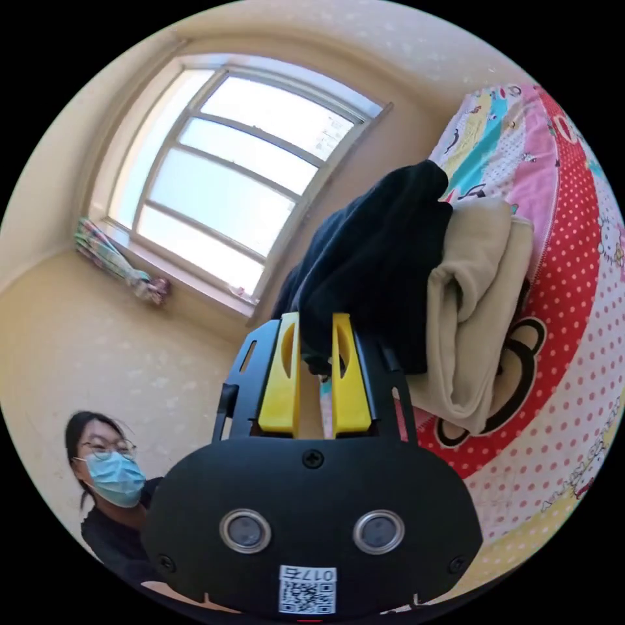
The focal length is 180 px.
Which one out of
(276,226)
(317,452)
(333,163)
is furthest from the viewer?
(276,226)

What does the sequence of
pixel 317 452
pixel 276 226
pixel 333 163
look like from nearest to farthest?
pixel 317 452 → pixel 333 163 → pixel 276 226

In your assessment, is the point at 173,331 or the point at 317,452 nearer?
the point at 317,452

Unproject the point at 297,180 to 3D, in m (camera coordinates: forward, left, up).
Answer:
(1.131, 0.101, 1.046)

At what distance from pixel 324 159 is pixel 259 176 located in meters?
0.504

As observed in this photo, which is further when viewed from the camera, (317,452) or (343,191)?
(343,191)

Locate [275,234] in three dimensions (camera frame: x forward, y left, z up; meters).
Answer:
(1.333, 0.282, 0.684)

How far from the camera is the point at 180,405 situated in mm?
885

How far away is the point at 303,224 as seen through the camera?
1119 mm

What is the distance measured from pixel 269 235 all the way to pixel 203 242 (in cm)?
57.7

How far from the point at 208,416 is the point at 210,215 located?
149.0 cm

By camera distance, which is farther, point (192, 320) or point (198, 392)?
point (192, 320)

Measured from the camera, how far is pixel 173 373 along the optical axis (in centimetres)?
100.9

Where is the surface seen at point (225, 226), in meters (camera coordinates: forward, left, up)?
(1.266, 0.691, 0.756)

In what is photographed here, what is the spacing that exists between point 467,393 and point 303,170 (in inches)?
60.84

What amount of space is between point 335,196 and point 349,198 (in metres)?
0.088

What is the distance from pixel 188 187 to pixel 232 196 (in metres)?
0.430

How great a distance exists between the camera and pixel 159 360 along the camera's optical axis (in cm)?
100.1

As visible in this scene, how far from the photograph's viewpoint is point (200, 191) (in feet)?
3.604

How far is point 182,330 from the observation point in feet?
4.297

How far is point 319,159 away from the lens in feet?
3.404

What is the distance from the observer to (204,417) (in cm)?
92.7

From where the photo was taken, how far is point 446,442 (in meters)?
0.190
